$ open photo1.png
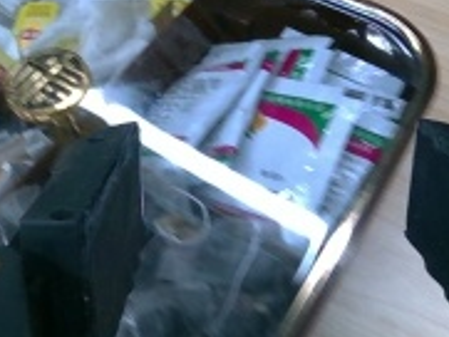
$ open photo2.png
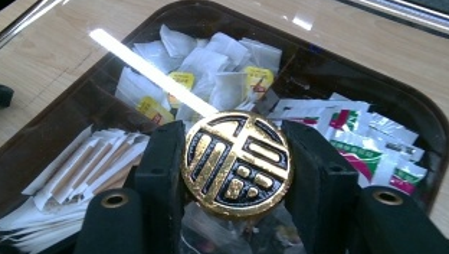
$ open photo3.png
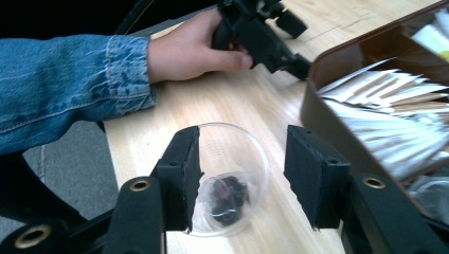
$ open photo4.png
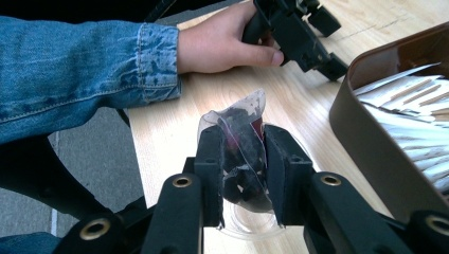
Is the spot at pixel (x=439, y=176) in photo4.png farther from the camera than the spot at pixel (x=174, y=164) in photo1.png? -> no
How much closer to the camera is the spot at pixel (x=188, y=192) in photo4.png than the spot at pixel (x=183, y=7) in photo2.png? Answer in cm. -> 22.5 centimetres
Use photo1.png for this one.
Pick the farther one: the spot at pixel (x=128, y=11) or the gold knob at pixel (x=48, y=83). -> the spot at pixel (x=128, y=11)
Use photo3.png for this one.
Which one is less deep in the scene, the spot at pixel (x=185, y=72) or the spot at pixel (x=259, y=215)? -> the spot at pixel (x=259, y=215)
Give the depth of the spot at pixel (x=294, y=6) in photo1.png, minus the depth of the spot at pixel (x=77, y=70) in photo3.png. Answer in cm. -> 4.2 centimetres
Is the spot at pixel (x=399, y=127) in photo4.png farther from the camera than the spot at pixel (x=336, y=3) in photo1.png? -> no
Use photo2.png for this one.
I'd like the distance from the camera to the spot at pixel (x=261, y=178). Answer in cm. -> approx. 8.8 centimetres
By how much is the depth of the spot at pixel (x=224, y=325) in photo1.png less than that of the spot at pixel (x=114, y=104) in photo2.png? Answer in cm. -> 5.4 centimetres
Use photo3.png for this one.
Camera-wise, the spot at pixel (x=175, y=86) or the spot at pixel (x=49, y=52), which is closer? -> the spot at pixel (x=49, y=52)
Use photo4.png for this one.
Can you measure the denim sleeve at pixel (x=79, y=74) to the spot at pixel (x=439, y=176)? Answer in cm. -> approx. 31.3 centimetres
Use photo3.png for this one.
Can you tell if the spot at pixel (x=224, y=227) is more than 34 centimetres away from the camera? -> no
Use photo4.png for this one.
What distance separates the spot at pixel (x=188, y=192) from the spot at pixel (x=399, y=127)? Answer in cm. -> approx. 18.7 centimetres
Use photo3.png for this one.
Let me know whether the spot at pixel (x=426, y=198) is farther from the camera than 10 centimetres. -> yes
